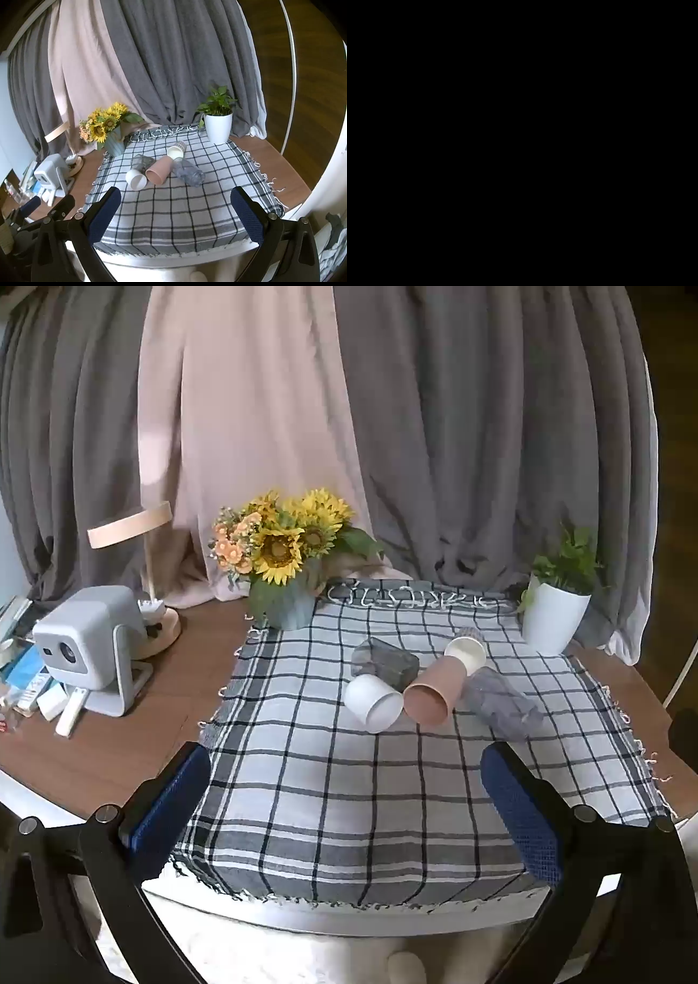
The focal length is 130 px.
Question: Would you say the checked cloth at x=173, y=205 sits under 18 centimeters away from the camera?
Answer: Nope.

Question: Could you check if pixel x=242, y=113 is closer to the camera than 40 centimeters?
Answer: Nope.

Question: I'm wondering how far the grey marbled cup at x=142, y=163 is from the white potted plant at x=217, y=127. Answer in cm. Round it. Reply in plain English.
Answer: The straight-line distance between the white potted plant at x=217, y=127 and the grey marbled cup at x=142, y=163 is 37 centimeters.

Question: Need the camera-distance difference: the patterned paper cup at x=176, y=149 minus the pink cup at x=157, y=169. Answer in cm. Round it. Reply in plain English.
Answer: The patterned paper cup at x=176, y=149 is more remote from the camera than the pink cup at x=157, y=169 by 9 centimeters.

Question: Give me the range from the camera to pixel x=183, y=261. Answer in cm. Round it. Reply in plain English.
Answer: Pixel x=183, y=261 lies at roughly 29 centimeters from the camera.

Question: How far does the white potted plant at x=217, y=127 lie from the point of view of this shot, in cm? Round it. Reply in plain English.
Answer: The range from the camera to the white potted plant at x=217, y=127 is 59 centimeters.

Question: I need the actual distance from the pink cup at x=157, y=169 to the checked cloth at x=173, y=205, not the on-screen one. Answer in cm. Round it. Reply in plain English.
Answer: As the crow flies, the pink cup at x=157, y=169 to the checked cloth at x=173, y=205 is 14 centimeters.

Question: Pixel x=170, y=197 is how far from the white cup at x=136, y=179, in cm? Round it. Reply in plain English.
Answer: The white cup at x=136, y=179 and pixel x=170, y=197 are 14 centimeters apart.

